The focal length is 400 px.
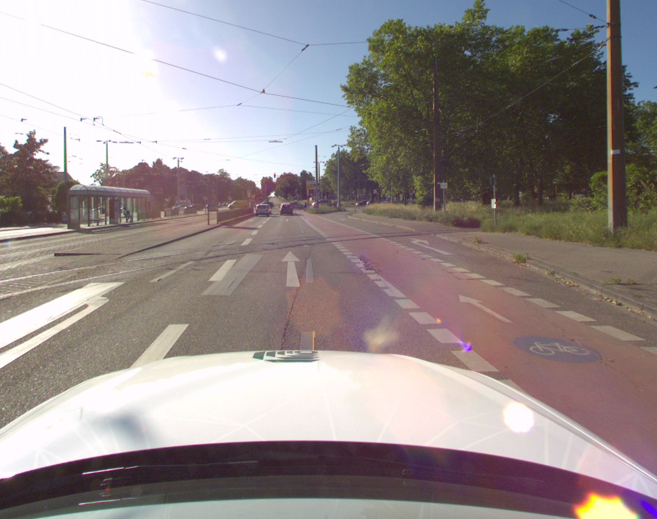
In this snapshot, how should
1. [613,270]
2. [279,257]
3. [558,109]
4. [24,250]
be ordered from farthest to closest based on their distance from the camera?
[558,109] → [24,250] → [279,257] → [613,270]

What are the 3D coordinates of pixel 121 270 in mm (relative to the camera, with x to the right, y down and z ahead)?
(-4707, 265, 8608)

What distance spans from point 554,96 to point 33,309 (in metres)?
33.9

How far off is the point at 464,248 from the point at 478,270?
13.8 feet

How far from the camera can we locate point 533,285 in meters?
7.68

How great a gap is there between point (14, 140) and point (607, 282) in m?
51.8

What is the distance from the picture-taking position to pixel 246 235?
60.5 feet

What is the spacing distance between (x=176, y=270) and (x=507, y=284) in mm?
6773

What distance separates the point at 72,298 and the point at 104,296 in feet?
1.61

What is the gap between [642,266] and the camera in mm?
8590

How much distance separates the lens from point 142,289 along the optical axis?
270 inches

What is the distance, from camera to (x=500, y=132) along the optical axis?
29.2 meters

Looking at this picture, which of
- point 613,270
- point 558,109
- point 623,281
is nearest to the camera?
point 623,281

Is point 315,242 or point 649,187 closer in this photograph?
point 315,242

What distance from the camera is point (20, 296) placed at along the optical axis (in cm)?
630

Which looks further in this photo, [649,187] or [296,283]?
[649,187]

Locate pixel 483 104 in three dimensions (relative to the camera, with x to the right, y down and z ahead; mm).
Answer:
(11011, -11074, 29007)

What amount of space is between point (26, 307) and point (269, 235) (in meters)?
13.1

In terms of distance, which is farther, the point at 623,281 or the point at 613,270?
the point at 613,270

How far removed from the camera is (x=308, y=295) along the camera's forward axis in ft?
22.0

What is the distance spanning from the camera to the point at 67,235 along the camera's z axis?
1980 cm

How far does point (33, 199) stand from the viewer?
41.8 meters

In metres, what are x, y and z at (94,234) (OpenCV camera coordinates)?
(-13.28, -1.36, 21.11)
